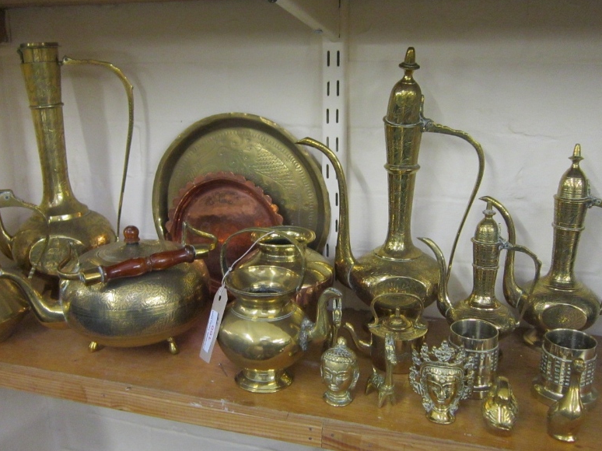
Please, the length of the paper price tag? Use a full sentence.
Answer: The physical length of the paper price tag comes to roughly 88 millimetres.
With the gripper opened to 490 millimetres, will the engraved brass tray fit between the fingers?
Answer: yes
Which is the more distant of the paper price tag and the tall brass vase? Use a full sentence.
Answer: Seen from the camera, of the paper price tag and the tall brass vase the further one is the tall brass vase.
